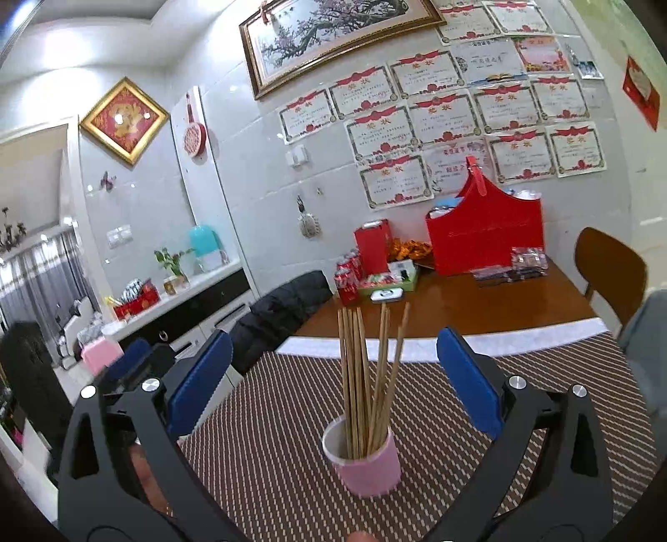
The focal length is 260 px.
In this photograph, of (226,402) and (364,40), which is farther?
(364,40)

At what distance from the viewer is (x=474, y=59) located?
0.653 m

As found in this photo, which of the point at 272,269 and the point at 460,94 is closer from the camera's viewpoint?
the point at 460,94

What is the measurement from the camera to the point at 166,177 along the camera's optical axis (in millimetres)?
1349

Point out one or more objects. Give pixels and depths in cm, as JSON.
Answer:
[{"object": "chopsticks", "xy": [362, 383], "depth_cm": 27.6}, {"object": "pink cup", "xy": [367, 467], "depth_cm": 20.2}]

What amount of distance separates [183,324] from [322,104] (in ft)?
3.933

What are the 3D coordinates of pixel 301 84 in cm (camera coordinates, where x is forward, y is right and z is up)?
(97.5, -15.2, 78.4)

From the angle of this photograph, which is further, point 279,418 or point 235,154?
point 235,154

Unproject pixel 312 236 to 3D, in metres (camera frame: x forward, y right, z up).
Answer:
(1.227, -0.110, 0.099)

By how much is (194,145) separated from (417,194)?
126.1 centimetres

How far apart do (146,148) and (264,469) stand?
174.7 centimetres

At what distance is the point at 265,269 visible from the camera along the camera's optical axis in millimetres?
1433

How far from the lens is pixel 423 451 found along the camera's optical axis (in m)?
0.271

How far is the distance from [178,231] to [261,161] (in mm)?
724

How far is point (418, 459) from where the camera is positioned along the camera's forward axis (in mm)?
261

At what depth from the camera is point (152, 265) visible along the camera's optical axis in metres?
1.208

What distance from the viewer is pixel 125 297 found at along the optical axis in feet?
2.990

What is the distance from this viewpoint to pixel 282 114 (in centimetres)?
106.5
